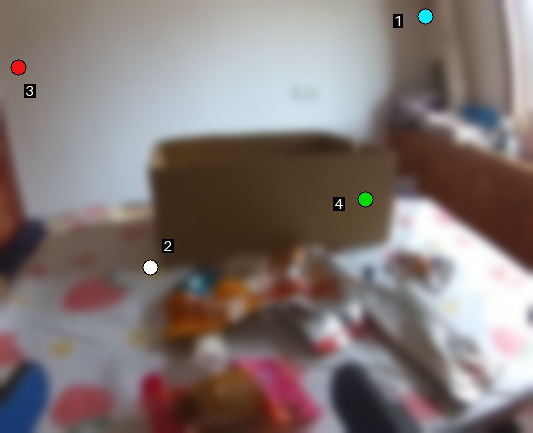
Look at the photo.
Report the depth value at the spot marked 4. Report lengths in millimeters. 443
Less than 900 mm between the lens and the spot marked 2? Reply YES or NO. YES
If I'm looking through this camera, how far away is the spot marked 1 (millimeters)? 2111
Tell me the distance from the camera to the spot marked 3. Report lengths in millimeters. 1658
